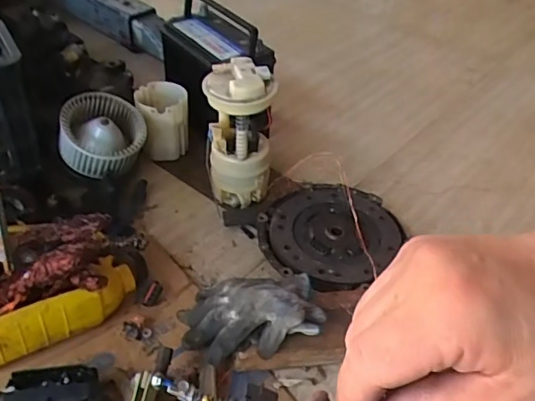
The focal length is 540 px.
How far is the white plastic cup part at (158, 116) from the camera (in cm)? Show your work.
Opposite edges: (161, 81), (161, 161)
Physical size ~ 16.0 cm
Apparent size = 161 - 81 = 80 px
Depth = focal length * physical size / apparent size = 540 * 16.0 / 80 = 108.0 cm
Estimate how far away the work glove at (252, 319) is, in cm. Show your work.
Opposite edges: (182, 336), (327, 317)
Physical size ~ 19.9 cm
Apparent size = sqrt((327 - 182)**2 + (336 - 317)**2) = 146 px
Depth = focal length * physical size / apparent size = 540 * 19.9 / 146 = 73.6 cm
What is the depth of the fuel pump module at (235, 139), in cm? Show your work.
Opposite edges: (239, 56), (239, 207)
Physical size ~ 26.3 cm
Apparent size = 207 - 56 = 151 px
Depth = focal length * physical size / apparent size = 540 * 26.3 / 151 = 94.1 cm
